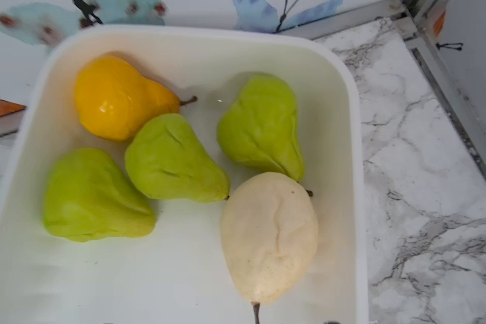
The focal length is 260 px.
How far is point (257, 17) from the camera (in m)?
0.29
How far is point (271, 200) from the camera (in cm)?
17.9
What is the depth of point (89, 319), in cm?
22.4
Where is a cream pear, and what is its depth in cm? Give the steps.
Pixel: (270, 235)
Edges: (227, 266), (318, 233)
Size in pixels = √((318 - 227)² + (266 - 233)²) = 97 px
Real size ≈ 6.7 cm
Depth = focal length × real size / size in pixels = 260 × 6.7 / 97 = 18.0 cm
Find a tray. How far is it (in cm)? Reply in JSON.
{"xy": [19, 283], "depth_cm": 19.9}
